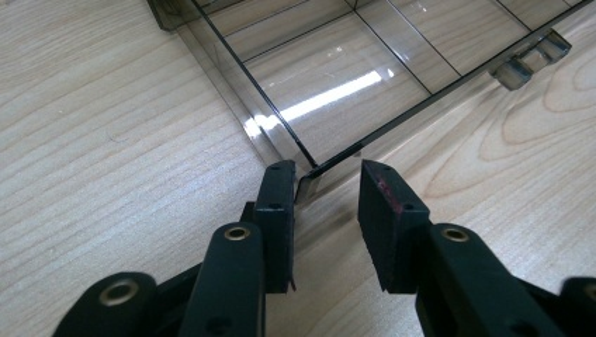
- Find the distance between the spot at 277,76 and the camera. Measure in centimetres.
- about 19.4 cm
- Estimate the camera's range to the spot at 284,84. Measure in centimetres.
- about 19.1 cm
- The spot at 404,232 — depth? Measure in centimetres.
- about 7.5 cm
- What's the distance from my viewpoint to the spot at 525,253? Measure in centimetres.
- about 18.3 cm
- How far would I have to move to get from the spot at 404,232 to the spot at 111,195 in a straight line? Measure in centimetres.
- about 14.1 cm
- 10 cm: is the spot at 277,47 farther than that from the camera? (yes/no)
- yes
